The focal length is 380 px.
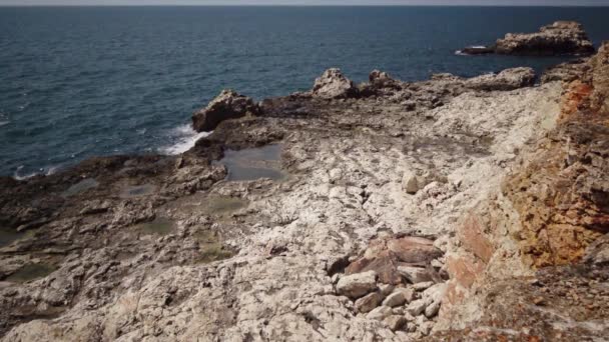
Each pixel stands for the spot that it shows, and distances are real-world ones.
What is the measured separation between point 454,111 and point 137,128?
3812 cm

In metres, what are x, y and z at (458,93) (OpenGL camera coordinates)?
(20.11, 10.15, -49.31)

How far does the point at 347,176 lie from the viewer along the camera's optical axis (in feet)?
97.7

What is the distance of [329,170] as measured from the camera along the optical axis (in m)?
31.3

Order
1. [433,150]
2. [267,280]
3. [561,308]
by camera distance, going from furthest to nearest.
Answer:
1. [433,150]
2. [267,280]
3. [561,308]

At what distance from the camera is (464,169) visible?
1019 inches

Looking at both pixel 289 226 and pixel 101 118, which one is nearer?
pixel 289 226

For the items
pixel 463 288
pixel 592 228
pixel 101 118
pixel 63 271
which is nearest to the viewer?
pixel 592 228

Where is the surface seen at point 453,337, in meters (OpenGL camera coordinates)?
(3.20, -3.58, -8.10)

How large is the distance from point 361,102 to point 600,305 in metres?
42.4

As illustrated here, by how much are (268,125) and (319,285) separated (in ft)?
89.6

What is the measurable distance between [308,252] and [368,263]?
146 inches

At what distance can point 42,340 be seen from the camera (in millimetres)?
16203

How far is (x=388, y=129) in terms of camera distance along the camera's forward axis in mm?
39156

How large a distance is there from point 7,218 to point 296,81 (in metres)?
53.3

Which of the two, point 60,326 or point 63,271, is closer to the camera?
point 60,326

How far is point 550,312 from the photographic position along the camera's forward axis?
26.2 feet

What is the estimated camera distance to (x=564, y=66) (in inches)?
2456

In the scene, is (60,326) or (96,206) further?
(96,206)

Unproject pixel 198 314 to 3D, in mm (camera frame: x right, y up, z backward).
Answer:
(-4497, -6116, -16047)

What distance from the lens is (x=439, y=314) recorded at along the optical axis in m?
14.4

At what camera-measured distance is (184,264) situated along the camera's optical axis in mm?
22500

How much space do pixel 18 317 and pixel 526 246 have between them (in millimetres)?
23508
